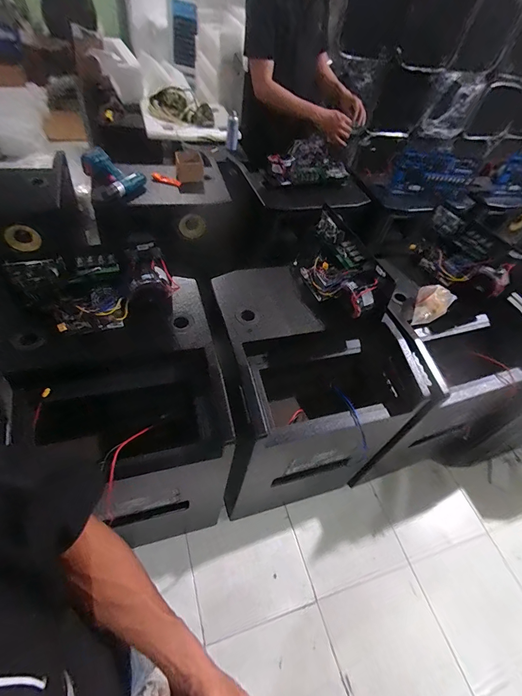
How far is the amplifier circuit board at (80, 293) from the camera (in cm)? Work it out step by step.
Endpoints: (23, 301), (173, 280)
Physical size ≈ 35.3 cm
Apparent size = √((173 - 23)² + (301 - 280)²) = 151 px
Focal length ≈ 360 px
Distance from the camera = focal length · physical size / apparent size = 360 · 35.3 / 151 = 84.2 cm
